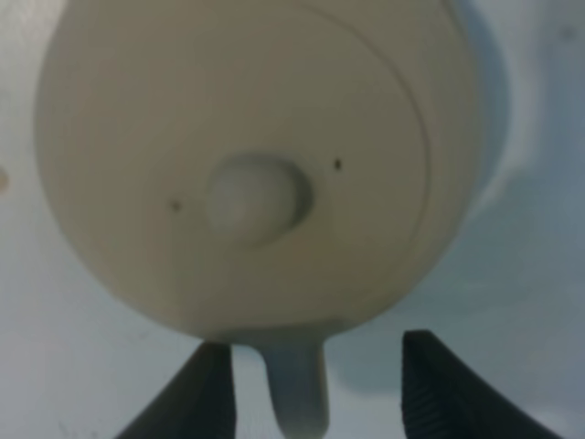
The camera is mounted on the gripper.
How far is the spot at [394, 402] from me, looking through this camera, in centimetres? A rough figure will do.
Looks like 19 cm.
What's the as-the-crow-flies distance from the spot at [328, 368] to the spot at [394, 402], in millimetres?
About 27 mm, straight-line.
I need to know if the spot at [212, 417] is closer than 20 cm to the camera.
yep
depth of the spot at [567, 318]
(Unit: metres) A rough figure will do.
About 0.19 m.
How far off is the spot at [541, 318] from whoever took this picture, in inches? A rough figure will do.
I'd estimate 7 in.
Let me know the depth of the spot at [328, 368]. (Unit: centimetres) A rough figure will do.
19 cm or so.
